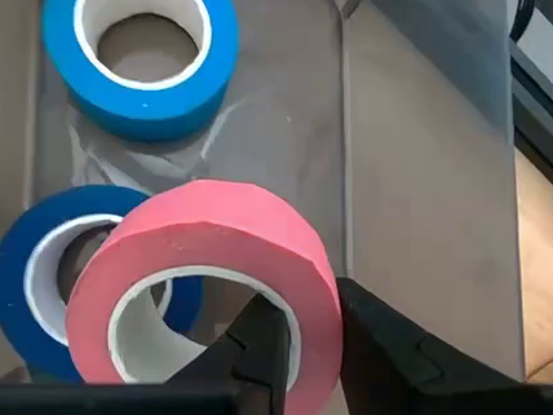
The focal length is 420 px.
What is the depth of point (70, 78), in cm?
12.9
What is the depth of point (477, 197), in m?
0.19
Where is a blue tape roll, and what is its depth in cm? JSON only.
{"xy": [150, 111], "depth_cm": 13.3}
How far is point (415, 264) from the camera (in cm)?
17.7
